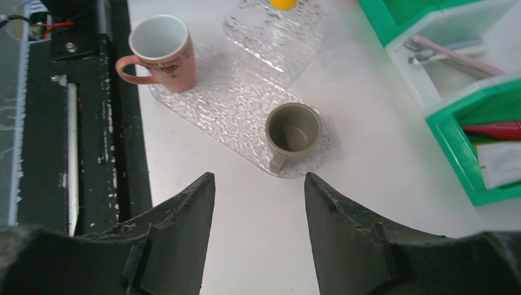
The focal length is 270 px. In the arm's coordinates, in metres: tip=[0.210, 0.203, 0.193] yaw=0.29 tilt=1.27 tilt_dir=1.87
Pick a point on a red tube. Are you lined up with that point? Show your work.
Red tube: pixel (502, 130)
Spot straight below the gripper: (264, 217)
Error right in the picture ≈ 0.295 m
Error up in the picture ≈ 0.099 m
Picture right, in the arm's axes = (cos(yaw), sin(yaw)) = (cos(0.29), sin(0.29)) = (0.958, 0.286)
Picture up, in the arm's axes = (-sin(yaw), cos(yaw)) = (-0.286, 0.958)
Move = error right × picture right + error up × picture up = 0.295 × (0.958, 0.286) + 0.099 × (-0.286, 0.958) = (0.254, 0.179) m
Target = tip + move = (0.210, 0.203) + (0.254, 0.179) = (0.464, 0.382) m
Length of the move = √(0.254² + 0.179²) = 0.311 m
Lined up (within 0.02 m)? 0.311 ≥ 0.02, so no
